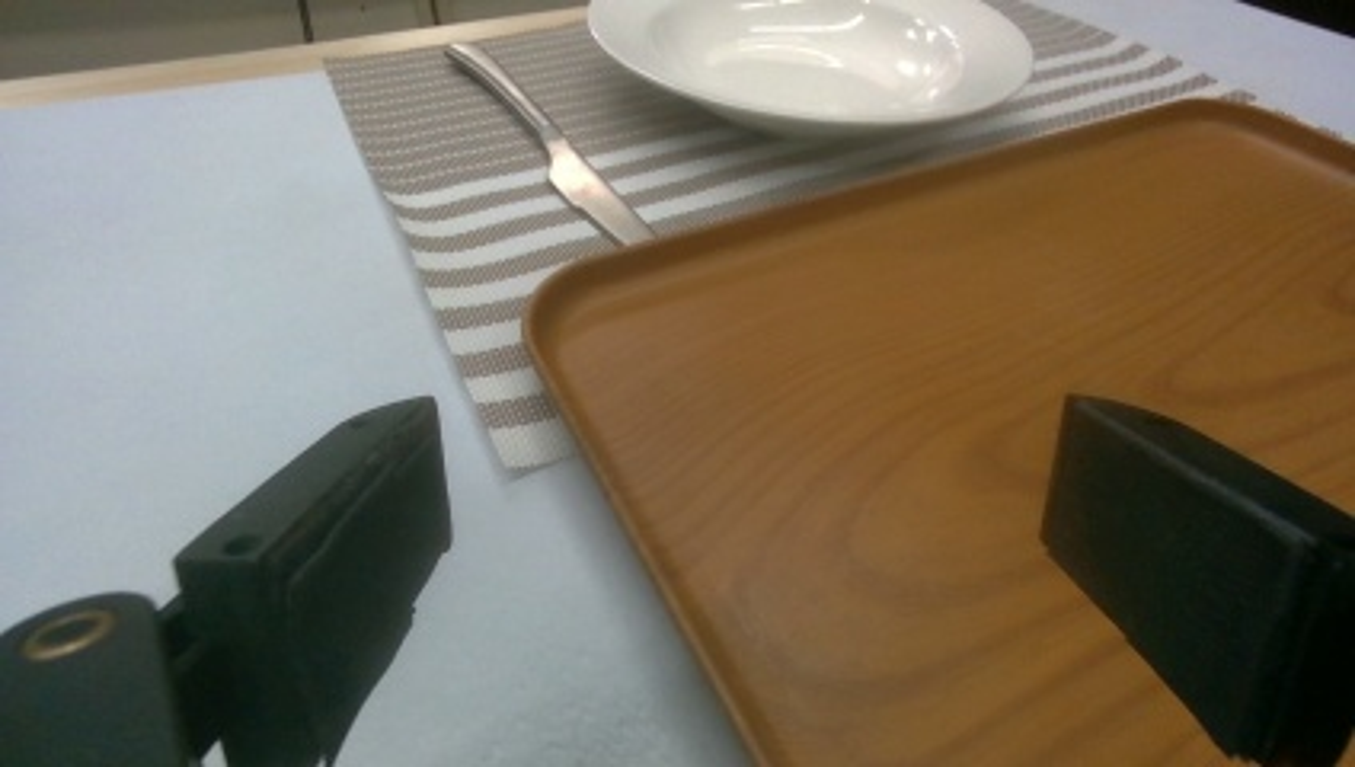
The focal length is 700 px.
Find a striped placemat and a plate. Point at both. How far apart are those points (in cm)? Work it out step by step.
Striped placemat: pixel (695, 167), depth ≈ 30.0 cm
Plate: pixel (810, 68), depth ≈ 36.5 cm
Gap in the image plane ≈ 9.6 cm
Depth gap = 36.5 - 30.0 = 6.5 cm
Distance = √(gap in the image plane² + depth gap²) = √(9.6² + 6.5²) = 11.6 cm
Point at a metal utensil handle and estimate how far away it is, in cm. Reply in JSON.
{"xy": [471, 59], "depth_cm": 35.9}
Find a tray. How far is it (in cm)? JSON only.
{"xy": [810, 362], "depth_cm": 21.5}
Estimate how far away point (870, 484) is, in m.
0.186
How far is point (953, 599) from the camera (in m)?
0.165
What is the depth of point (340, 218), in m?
0.261
